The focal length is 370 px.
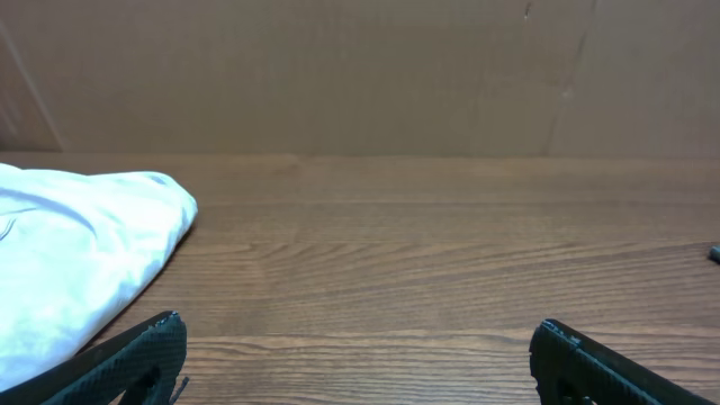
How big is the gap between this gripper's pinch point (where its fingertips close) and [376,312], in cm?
23.2

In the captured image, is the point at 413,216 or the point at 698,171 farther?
the point at 698,171

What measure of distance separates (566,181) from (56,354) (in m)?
0.618

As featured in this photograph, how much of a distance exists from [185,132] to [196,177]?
10.0cm

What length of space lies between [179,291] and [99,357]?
294mm

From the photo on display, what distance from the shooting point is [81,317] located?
0.271 metres

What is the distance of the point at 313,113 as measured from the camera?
572mm

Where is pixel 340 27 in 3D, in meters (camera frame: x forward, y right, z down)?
(0.508, -0.029, -0.246)

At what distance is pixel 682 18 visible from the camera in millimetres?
534

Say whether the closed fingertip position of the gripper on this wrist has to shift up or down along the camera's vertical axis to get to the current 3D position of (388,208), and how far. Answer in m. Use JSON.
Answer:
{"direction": "up", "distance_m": 0.027}

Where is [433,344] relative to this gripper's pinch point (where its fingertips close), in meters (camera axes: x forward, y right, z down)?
(0.197, 0.059, 0.079)

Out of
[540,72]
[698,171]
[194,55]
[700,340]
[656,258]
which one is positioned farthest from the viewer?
[698,171]

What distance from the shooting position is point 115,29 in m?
0.495

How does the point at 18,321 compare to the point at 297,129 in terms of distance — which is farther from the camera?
the point at 297,129

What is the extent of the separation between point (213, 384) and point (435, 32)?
50.2 cm

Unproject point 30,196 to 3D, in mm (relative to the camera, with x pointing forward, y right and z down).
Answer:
(360, -329, -7)

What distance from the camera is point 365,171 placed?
56.0 cm

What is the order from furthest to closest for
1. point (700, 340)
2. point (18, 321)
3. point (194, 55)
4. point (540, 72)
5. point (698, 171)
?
point (698, 171) → point (540, 72) → point (194, 55) → point (700, 340) → point (18, 321)

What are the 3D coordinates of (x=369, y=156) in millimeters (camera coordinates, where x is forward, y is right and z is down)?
(607, 14, -77)

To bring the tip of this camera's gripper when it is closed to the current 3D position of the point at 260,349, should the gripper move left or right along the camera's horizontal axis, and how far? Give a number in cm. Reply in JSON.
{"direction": "left", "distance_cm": 7.7}

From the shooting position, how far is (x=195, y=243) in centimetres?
39.5

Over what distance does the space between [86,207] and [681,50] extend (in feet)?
2.709

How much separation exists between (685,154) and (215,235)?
798mm

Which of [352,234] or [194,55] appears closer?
[352,234]

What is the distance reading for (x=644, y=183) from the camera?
556mm

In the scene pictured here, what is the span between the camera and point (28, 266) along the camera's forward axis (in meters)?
0.299

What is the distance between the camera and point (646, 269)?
38.0 centimetres
